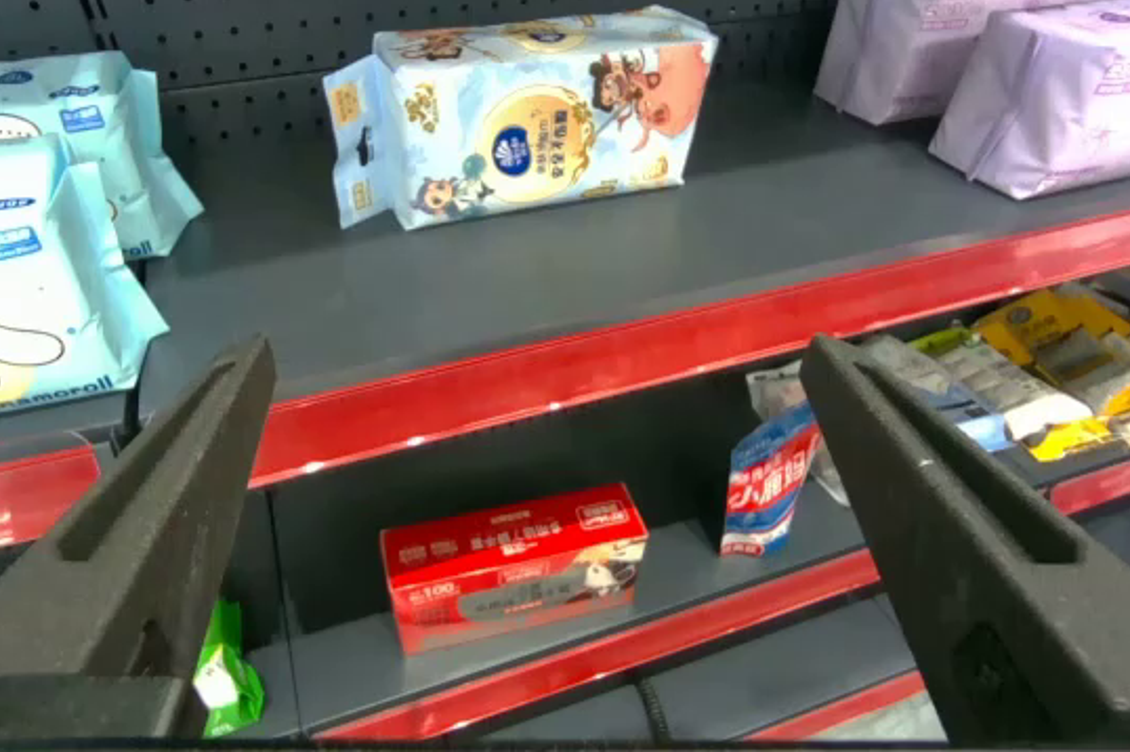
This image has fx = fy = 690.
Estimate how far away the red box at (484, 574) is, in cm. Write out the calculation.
Actual size ≈ 23.2 cm
Opposite edges: (392, 593), (643, 543)
Size in pixels = sqrt((643 - 392)^2 + (593 - 543)^2) = 256 px
Depth = focal length * actual size / size in pixels = 690 * 23.2 / 256 = 62.5 cm
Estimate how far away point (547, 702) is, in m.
1.007
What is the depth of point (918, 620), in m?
0.096
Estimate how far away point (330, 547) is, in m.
0.781
